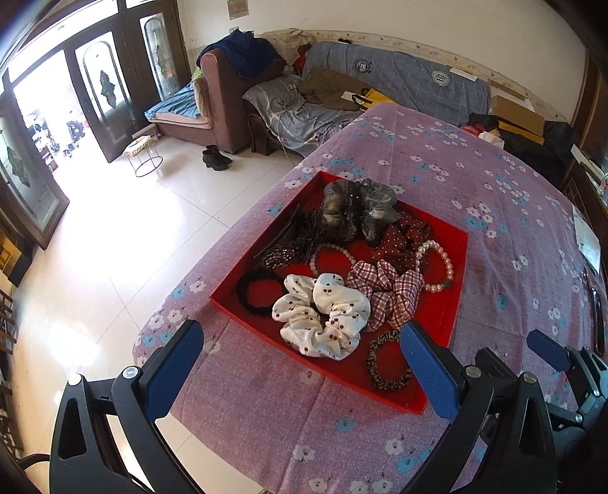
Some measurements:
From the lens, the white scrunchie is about 0.20 meters away.
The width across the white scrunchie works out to 0.08 meters.
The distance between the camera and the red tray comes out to 0.24 meters.
